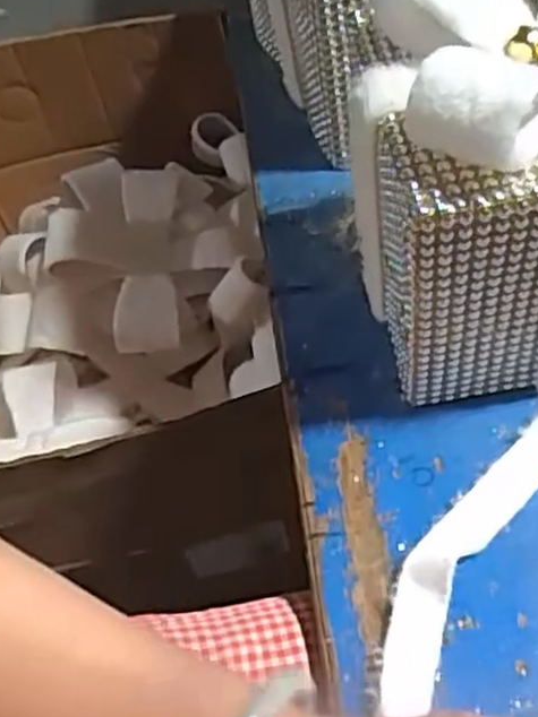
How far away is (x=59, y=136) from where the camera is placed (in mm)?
1396

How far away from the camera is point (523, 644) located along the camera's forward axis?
0.484 metres

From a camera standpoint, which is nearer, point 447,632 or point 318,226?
point 447,632

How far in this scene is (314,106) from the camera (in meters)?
0.713

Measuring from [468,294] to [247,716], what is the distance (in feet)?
0.842

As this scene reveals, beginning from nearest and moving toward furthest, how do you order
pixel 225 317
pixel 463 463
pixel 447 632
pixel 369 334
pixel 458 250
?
pixel 458 250, pixel 447 632, pixel 463 463, pixel 369 334, pixel 225 317

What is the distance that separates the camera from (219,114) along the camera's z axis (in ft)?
4.268

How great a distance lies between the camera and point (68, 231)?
1111 millimetres

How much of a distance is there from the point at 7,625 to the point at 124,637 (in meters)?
0.048

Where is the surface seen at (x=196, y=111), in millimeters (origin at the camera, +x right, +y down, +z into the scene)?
(-121, -413, 1313)

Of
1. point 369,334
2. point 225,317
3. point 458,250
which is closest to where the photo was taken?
point 458,250

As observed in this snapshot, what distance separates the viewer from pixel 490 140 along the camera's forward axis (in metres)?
0.394

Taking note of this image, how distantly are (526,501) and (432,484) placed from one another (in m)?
0.063

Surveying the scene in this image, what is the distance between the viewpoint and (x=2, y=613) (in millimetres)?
368

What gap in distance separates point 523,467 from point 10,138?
115.3cm

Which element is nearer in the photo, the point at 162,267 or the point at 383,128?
the point at 383,128

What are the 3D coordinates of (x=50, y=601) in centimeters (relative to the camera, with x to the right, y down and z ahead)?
(-9.4, 10.5, 37.7)

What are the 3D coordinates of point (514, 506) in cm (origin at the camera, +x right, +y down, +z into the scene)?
(16.1, 9.6, 52.1)

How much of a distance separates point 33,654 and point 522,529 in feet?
0.989

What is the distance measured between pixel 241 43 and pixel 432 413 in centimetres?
79.0

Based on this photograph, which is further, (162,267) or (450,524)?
(162,267)

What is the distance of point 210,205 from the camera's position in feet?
4.032

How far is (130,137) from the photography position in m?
1.379
